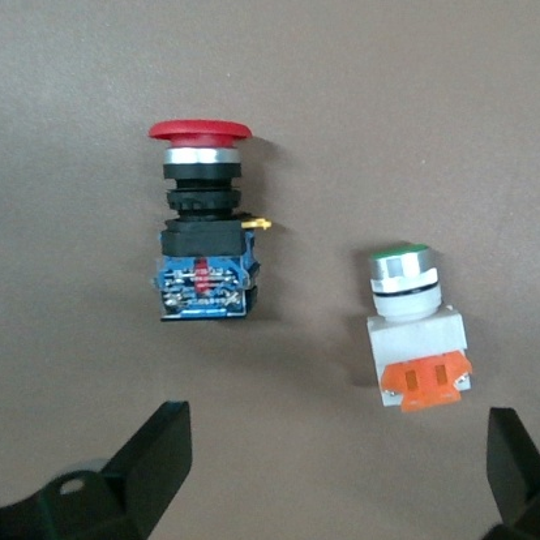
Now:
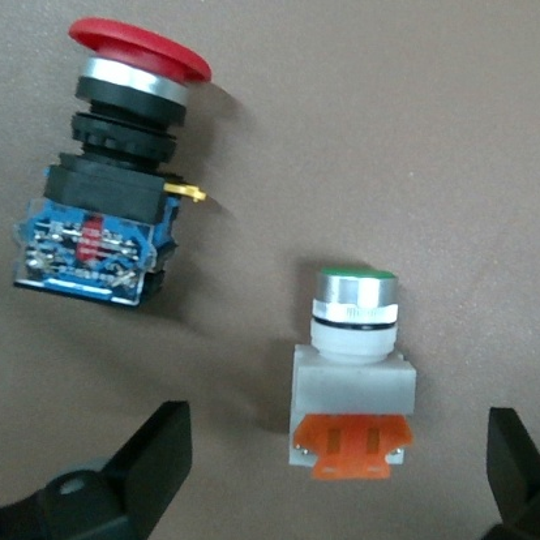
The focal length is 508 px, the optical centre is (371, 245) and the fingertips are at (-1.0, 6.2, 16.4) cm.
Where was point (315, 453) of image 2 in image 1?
[399, 392]
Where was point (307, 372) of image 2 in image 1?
[378, 335]
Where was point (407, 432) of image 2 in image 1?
[466, 362]
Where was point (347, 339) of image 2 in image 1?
[403, 303]
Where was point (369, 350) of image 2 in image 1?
[422, 307]
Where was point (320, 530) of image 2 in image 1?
[420, 449]
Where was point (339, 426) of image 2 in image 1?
[413, 369]
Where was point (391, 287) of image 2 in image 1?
[428, 256]
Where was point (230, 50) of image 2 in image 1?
[259, 107]
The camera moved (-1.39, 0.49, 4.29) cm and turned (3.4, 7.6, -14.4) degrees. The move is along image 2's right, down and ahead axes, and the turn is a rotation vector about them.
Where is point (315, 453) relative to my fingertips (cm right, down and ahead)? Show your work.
Same point in image 1: (399, 392)
Lens distortion: small
Corrected for the turn = (399, 392) rotated by (-3.4, -7.6, 14.4) degrees = (290, 420)
Parallax in y = 420 - 453 = -33 px
Pixels from centre = 420 - 245 = 175 px
Depth = (focal length * move down - pixels from centre * move ahead) / parallax = (508 * 0.49 - 175 * 4.29) / (-33) = (248.92 - 750.75) / (-33) = -501.83 / (-33) = 15.2 cm
Right of the camera = (x - centre x) * depth / focal length = (315 - 371) * 15.2 / 508 = -1.7 cm
Down from the camera = (y - centre y) * depth / focal length = (453 - 245) * 15.2 / 508 = 6.2 cm
Offset = (right, down, depth) - fingertips = (-1.7, 6.2, 15.2) - (-1.0, 6.2, 16.4) = (-0.7, 0.0, -1.2) cm
Would the fingertips close on that exact spot? yes
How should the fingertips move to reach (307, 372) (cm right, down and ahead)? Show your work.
Same point in image 1: (378, 335)
Lens distortion: small
Corrected for the turn = (378, 335) rotated by (-3.4, -7.6, 14.4) degrees = (284, 358)
Parallax in x = 284 - 307 = -23 px
Pixels from centre = 284 - 371 = -87 px
Depth = (focal length * move right - pixels from centre * move ahead) / parallax = (508 * (-1.39) - (-87) * 4.29) / (-23) = (-706.12 - (-373.23)) / (-23) = -332.89 / (-23) = 14.5 cm
Right of the camera = (x - centre x) * depth / focal length = (307 - 371) * 14.5 / 508 = -1.8 cm
Down from the camera = (y - centre y) * depth / focal length = (372 - 245) * 14.5 / 508 = 3.6 cm
Offset = (right, down, depth) - fingertips = (-1.8, 3.6, 14.5) - (-1.0, 6.2, 16.4) = (-0.8, -2.6, -1.9) cm
Would the fingertips close on that exact spot? no
